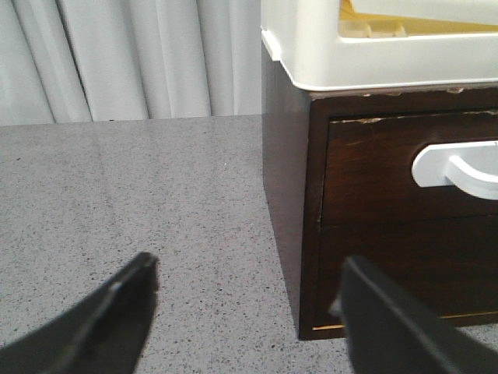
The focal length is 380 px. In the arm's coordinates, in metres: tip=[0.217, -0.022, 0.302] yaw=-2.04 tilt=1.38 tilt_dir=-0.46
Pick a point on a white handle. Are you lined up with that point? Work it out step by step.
White handle: pixel (459, 165)
Going straight down, the gripper lands: below the image
Offset right in the image ≈ 0.127 m
Offset up in the image ≈ 0.117 m
Image right, in the arm's axes = (cos(yaw), sin(yaw)) = (cos(-2.04), sin(-2.04)) = (-0.452, -0.892)
Image up, in the arm's axes = (-sin(yaw), cos(yaw)) = (0.892, -0.452)
Move = offset right × image right + offset up × image up = 0.127 × (-0.452, -0.892) + 0.117 × (0.892, -0.452) = (0.047, -0.166) m
Target = tip + move = (0.217, -0.022) + (0.047, -0.166) = (0.264, -0.188) m
Length of the move = √(0.047² + (-0.166)²) = 0.173 m
Lined up (within 0.02 m)? 0.173 ≥ 0.02, so no
